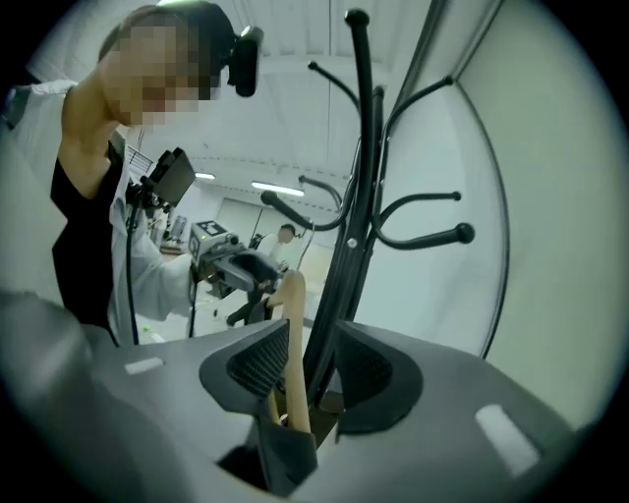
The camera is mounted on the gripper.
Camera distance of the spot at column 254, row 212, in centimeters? 393.7
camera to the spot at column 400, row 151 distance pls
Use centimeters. 97.2
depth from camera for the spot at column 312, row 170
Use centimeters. 249.3
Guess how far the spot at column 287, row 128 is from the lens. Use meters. 1.636
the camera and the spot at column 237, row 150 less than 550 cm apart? Yes
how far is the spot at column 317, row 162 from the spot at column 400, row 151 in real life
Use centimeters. 155.0
